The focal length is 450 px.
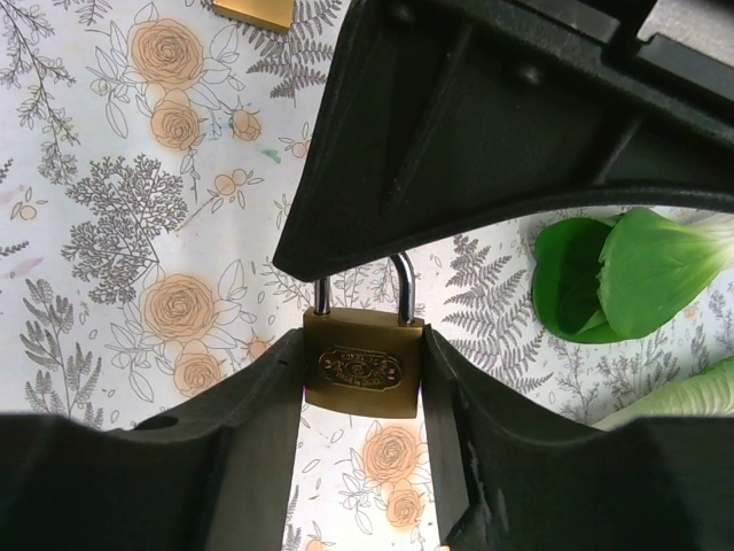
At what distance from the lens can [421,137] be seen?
0.101 meters

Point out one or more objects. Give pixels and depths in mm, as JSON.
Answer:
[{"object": "brass padlock", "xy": [362, 365], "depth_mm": 135}]

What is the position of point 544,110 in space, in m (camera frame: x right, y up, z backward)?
(0.037, 0.036, -0.094)

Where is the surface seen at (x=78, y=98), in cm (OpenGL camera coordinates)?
(-15.7, 9.9, -24.1)

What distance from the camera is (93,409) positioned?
246 millimetres

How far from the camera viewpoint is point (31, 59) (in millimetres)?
234

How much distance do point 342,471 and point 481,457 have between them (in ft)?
0.861

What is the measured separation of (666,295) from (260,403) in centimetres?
33.2

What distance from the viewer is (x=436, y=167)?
0.343ft

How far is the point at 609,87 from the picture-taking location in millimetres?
81

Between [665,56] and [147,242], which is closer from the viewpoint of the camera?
[665,56]

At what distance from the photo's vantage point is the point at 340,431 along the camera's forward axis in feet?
0.980

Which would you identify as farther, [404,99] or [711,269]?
[711,269]

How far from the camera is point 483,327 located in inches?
13.31

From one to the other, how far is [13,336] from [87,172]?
0.095m

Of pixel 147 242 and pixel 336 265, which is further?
pixel 147 242

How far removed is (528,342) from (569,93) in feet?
0.947

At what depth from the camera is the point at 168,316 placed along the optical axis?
10.22 inches
